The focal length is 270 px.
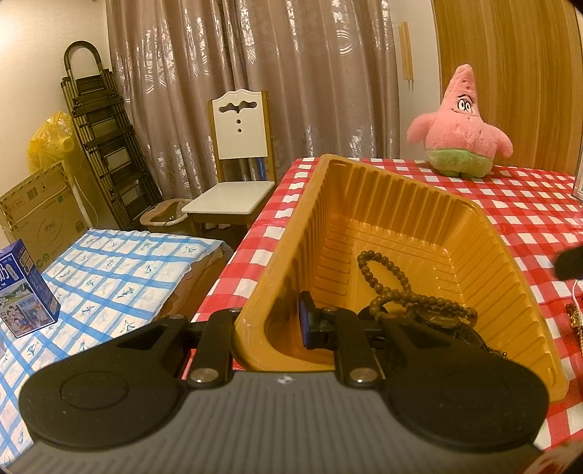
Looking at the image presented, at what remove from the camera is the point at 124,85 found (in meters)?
1.586

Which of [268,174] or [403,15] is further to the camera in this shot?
[268,174]

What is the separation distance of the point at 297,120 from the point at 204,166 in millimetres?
713

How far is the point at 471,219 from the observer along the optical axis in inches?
10.85

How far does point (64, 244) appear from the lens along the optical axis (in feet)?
3.339

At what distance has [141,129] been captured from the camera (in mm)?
1762

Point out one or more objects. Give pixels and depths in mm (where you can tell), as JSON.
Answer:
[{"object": "pink starfish plush", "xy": [461, 128], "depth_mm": 423}, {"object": "orange tray", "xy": [474, 233], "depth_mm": 259}, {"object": "brown bead string", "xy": [386, 277]}, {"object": "white-backed chair", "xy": [237, 164], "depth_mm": 1637}, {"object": "dark wristwatch", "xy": [435, 319]}]

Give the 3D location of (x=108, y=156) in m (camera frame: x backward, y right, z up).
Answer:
(-1.639, -1.280, 0.539)

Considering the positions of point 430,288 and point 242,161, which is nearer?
point 430,288

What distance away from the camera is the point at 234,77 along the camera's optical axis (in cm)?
136.8

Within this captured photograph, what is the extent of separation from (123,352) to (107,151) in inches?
81.98

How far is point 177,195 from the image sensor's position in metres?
2.005

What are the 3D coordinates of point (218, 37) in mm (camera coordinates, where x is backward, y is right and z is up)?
(-1245, -375, 1113)

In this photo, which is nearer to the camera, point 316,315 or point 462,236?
point 316,315

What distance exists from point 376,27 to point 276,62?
0.592 metres

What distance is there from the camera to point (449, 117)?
1.449 feet

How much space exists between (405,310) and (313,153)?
141.2cm

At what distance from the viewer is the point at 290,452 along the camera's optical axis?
0.125 feet
